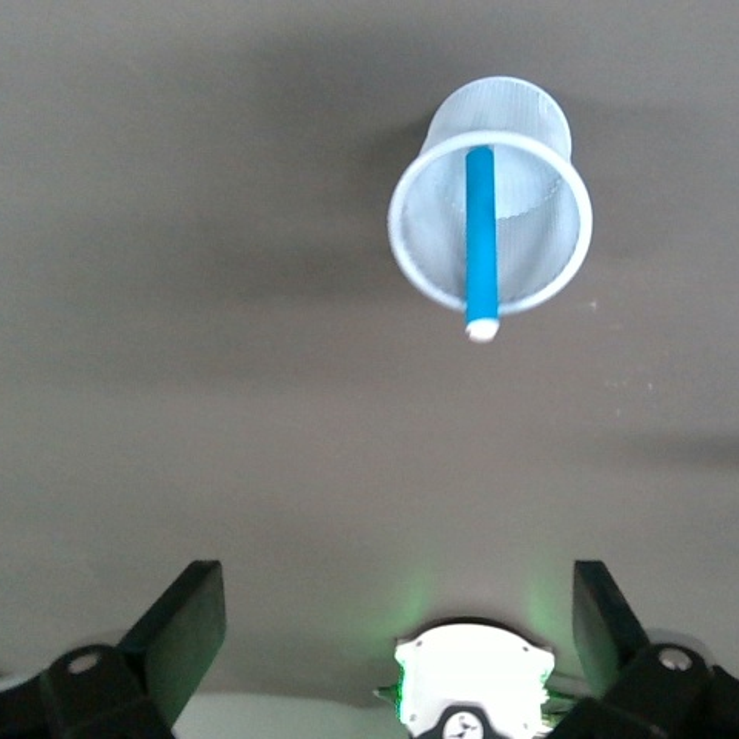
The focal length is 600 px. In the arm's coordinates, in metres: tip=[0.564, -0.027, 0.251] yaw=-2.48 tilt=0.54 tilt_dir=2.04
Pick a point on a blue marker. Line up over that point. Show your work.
Blue marker: at (481, 214)
Where the gripper would land: (435, 293)
Gap right in the picture: about 0.019 m
Gap up in the picture: about 0.033 m
Picture right, in the arm's axes = (cos(yaw), sin(yaw)) = (cos(-2.48), sin(-2.48)) = (-0.789, -0.614)
Picture up, in the arm's axes = (-sin(yaw), cos(yaw)) = (0.614, -0.789)
Move = gap right * picture right + gap up * picture up = 0.019 * (-0.789, -0.614) + 0.033 * (0.614, -0.789) = (0.005, -0.038) m
New position = tip + move = (0.564, -0.027) + (0.005, -0.038) = (0.569, -0.065) m
Length of the move = sqrt(0.005^2 + (-0.038)^2) = 0.038 m
Lined up before the move (within 0.02 m)? 0.038 >= 0.02, so no
